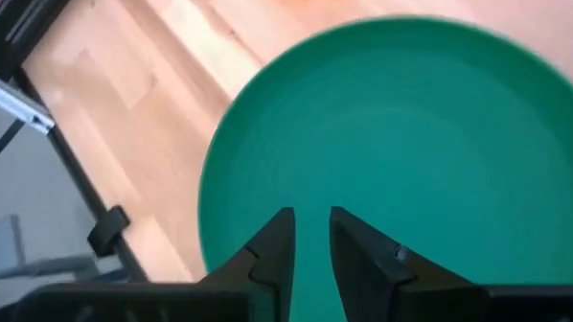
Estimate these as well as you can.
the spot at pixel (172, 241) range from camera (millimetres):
302
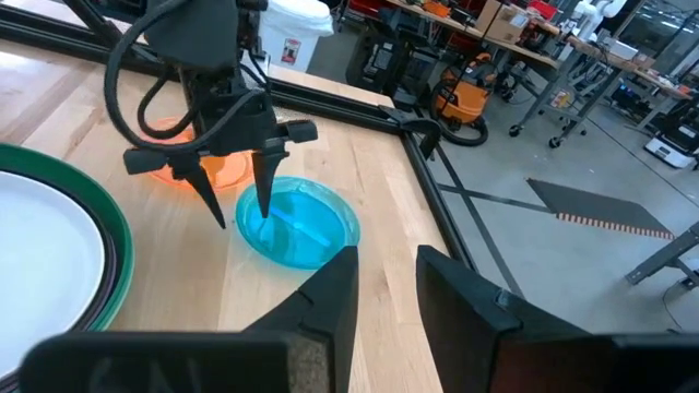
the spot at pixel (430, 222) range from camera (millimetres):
541
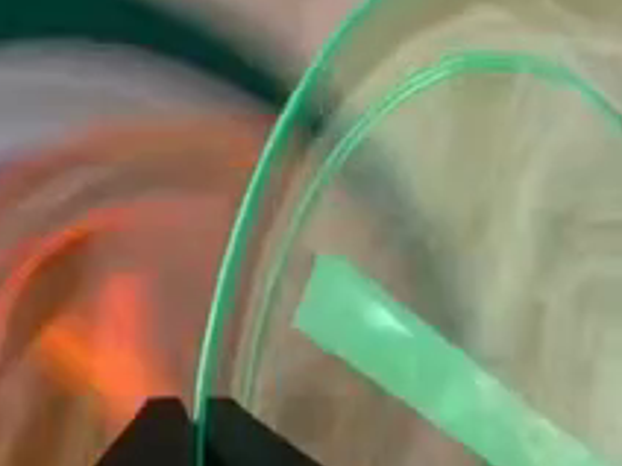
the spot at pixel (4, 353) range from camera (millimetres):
215
